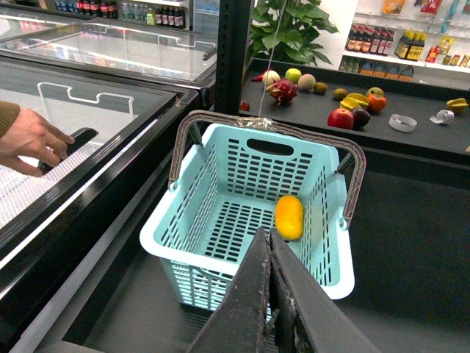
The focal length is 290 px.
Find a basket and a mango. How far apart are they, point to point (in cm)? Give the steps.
Basket: pixel (221, 243), depth ≈ 63.4 cm
Mango: pixel (288, 216), depth ≈ 64.7 cm
Gap across the image ≈ 15.8 cm
Depth gap = 64.7 - 63.4 = 1.3 cm
Straight-line distance = √(gap across the image² + depth gap²) = √(15.8² + 1.3²) = 15.9 cm
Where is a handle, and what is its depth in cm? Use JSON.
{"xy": [355, 178], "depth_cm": 42.2}
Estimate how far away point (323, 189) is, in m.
0.58
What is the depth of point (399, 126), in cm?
121.2
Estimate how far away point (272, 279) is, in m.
0.08
